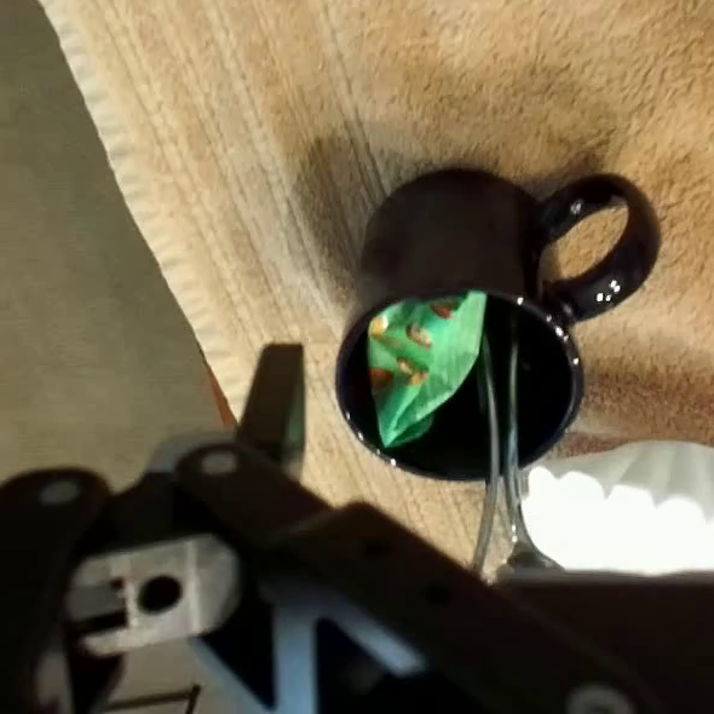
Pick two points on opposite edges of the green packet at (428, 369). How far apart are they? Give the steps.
True size ~ 3.7 cm
Endpoints: (371, 378), (474, 363)
Apparent size = sqrt((474 - 371)**2 + (378 - 363)**2) = 104 px
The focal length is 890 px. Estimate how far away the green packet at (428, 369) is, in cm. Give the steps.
Distance = focal length * true size / apparent size = 890 * 3.7 / 104 = 31.7 cm
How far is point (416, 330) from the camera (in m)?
0.31
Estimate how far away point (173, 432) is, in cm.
146.0
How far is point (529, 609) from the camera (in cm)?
8.0
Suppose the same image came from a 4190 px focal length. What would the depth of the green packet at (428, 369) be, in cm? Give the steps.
Distance = focal length * true size / apparent size = 4190 * 3.7 / 104 = 149.1 cm
